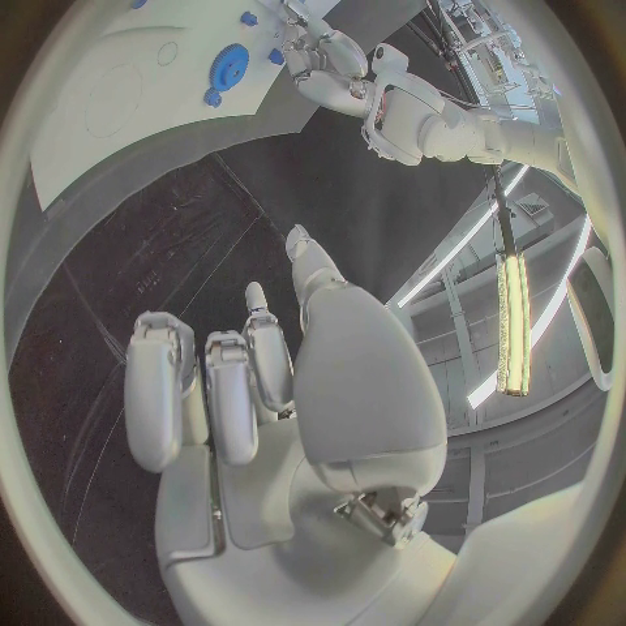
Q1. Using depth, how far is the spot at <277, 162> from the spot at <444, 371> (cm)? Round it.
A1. 309 centimetres

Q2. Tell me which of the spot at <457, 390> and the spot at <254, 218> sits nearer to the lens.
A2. the spot at <254, 218>

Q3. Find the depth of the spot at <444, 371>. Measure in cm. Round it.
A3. 225 centimetres

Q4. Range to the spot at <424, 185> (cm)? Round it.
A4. 81 centimetres

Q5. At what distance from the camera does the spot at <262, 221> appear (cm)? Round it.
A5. 82 centimetres

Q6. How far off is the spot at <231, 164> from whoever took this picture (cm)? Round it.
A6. 72 centimetres

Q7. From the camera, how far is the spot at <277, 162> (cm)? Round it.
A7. 75 centimetres

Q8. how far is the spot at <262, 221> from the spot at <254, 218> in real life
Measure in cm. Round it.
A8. 4 centimetres

